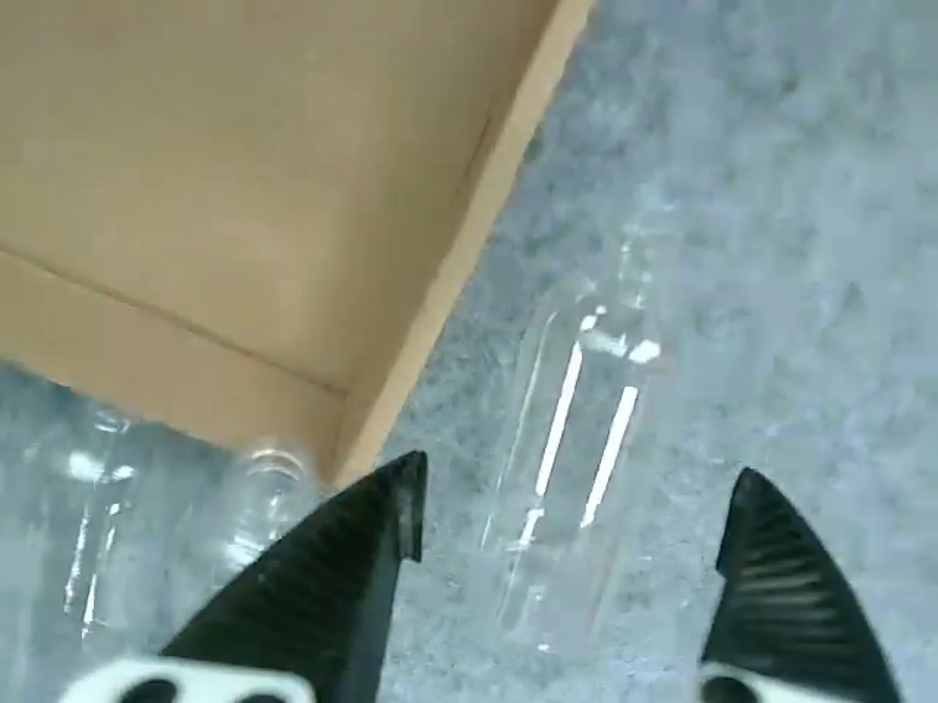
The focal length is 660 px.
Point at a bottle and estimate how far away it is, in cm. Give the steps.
Location: (572, 486)
Opposite edges: (504, 423), (639, 449)
Size in the image = sqrt((639 - 504)^2 + (449 - 423)^2) = 137 px
Actual size ≈ 4.1 cm
Depth = focal length * actual size / size in the image = 660 * 4.1 / 137 = 19.8 cm
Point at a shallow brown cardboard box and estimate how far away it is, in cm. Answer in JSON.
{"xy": [255, 191], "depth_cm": 16.8}
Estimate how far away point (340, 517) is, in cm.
10.5
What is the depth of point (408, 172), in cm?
16.6
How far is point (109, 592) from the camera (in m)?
0.217
